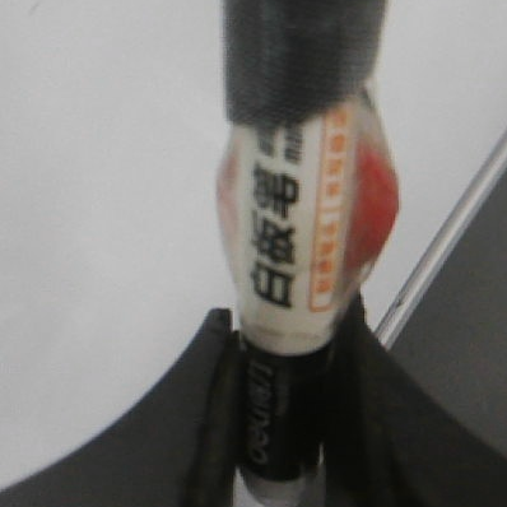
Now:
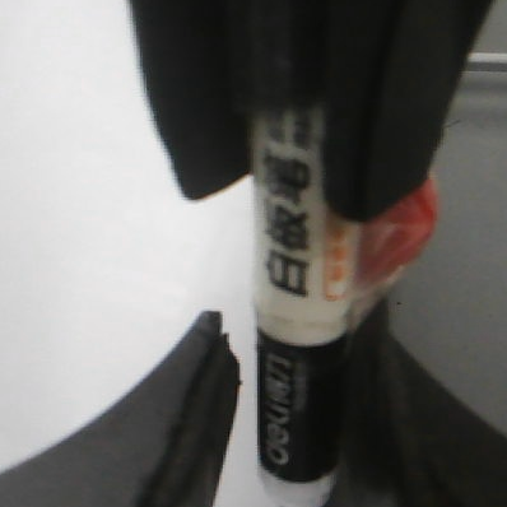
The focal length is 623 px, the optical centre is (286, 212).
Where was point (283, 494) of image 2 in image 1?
moved
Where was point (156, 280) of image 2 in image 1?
hidden
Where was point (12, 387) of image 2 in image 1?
[142, 168]
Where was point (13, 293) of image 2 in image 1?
[171, 64]
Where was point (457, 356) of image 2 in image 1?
[481, 285]
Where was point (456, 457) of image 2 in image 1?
on the gripper
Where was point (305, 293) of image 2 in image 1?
moved
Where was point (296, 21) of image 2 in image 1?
moved
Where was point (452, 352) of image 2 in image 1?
[477, 280]
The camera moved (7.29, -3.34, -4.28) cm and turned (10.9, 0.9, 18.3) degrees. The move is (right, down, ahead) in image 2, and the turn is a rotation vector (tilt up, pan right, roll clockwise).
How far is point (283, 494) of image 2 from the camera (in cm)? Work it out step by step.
In image 1: it moved, so can't triangulate
Estimated depth ≈ 11.1 cm
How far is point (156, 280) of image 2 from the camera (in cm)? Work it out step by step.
In image 1: hidden, so can't triangulate
Estimated depth ≈ 34.9 cm
